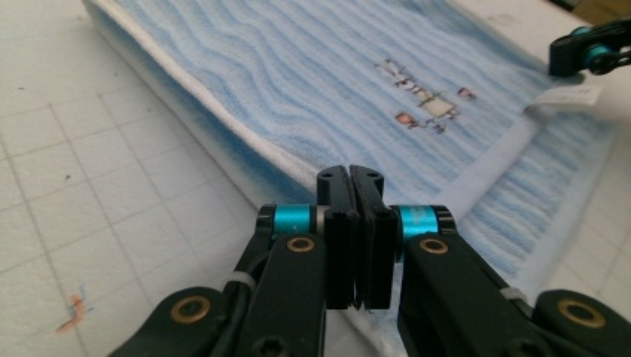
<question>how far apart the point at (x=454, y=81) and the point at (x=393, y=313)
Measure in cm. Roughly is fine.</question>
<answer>19cm.</answer>
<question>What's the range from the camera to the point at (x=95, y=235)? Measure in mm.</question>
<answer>116mm.</answer>
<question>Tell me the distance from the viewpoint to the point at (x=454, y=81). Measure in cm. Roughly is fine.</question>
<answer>23cm.</answer>
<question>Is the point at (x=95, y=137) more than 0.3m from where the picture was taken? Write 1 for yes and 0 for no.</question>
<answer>0</answer>
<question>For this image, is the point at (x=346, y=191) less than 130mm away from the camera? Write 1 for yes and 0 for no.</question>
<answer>1</answer>
